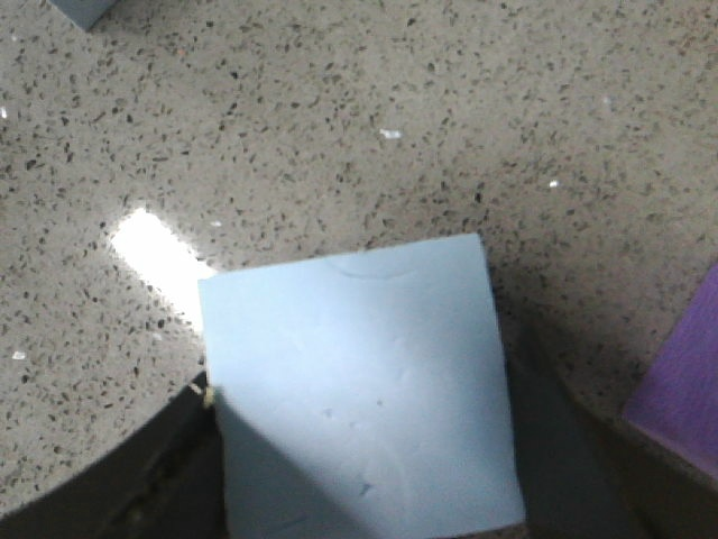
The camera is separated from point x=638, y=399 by 16.0 centimetres.
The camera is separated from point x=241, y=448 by 10.7 centimetres.
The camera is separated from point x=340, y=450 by 10.9 centimetres.
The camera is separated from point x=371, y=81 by 17.9 centimetres.
